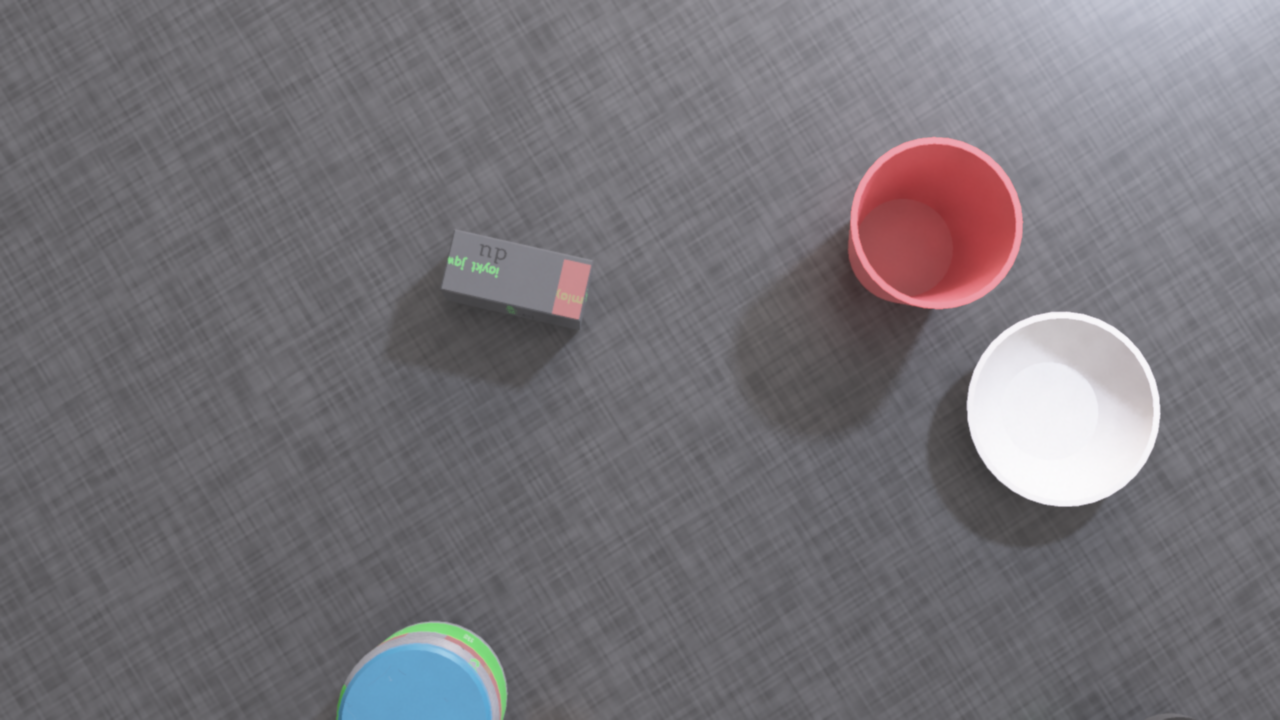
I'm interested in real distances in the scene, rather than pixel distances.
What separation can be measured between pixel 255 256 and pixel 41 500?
17.0cm

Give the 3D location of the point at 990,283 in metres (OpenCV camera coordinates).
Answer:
(0.172, -0.038, 0.830)

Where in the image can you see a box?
(517, 279)

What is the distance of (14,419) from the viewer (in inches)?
35.24

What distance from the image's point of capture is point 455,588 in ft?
2.941

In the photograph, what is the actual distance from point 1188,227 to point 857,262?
0.668 feet

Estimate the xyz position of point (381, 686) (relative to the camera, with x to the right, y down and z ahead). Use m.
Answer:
(-0.119, 0.150, 0.779)

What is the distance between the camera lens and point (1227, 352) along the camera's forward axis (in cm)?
92.2

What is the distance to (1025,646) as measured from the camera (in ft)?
2.969

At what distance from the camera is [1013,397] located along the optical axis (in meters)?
0.911

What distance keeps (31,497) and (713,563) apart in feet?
1.187

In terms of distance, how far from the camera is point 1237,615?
91.0cm

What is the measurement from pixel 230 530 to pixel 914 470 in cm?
36.6

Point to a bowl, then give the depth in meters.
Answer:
[1063, 409], 0.912 meters

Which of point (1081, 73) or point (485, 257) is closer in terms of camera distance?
point (485, 257)

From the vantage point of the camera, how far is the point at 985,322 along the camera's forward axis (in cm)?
91.8

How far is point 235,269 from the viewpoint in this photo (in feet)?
2.971
